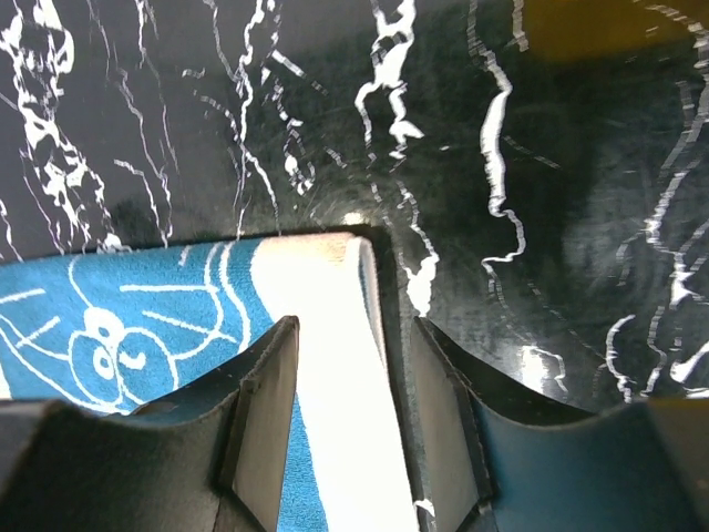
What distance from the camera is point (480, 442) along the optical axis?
0.222ft

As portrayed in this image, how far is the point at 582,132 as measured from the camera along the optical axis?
16.3cm

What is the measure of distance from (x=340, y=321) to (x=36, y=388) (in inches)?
10.30

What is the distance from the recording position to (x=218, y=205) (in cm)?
22.9

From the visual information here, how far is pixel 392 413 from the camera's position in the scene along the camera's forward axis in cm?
21.7

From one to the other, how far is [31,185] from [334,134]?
8.32 inches

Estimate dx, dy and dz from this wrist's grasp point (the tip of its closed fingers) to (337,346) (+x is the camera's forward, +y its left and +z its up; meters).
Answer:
(0.064, 0.009, -0.018)

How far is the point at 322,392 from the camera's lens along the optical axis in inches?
8.90

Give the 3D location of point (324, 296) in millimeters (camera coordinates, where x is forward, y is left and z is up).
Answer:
(199, 16, -12)

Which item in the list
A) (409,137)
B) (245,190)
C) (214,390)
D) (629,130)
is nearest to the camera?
(214,390)

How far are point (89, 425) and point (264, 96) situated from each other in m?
0.190

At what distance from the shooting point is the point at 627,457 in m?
0.037

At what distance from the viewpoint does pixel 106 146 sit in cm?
24.3

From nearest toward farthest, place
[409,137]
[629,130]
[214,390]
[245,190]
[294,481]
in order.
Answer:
[214,390]
[629,130]
[409,137]
[245,190]
[294,481]

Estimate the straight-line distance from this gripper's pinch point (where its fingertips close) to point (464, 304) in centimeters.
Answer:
7.0

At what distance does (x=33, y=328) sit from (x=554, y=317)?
0.326 meters

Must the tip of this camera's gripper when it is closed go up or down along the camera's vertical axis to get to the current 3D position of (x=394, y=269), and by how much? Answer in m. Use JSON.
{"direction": "up", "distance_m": 0.020}

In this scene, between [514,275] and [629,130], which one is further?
[514,275]

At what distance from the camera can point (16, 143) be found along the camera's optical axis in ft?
0.876

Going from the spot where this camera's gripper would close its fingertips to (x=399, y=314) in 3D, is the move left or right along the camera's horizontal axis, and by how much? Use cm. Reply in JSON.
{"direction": "right", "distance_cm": 2.1}

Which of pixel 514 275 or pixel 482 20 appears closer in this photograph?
pixel 482 20

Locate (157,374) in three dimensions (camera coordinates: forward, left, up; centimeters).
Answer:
(26.5, 12.4, -6.3)

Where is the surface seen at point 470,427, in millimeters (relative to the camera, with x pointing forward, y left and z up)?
(74, -19, -27)

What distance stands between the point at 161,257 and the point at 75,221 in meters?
0.087

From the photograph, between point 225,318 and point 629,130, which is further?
point 225,318

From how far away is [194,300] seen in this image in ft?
0.753

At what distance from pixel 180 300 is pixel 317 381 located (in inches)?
3.40
